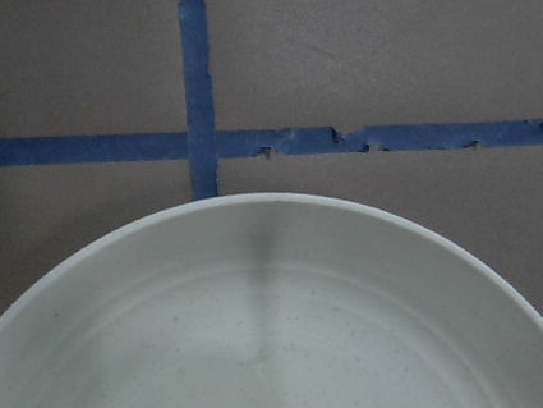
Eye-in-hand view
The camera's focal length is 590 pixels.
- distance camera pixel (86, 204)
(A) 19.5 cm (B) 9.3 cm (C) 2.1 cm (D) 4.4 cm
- (A)
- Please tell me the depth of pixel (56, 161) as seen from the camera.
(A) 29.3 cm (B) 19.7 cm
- (B)
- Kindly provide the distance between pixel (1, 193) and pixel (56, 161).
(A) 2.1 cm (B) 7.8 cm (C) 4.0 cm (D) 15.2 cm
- (A)
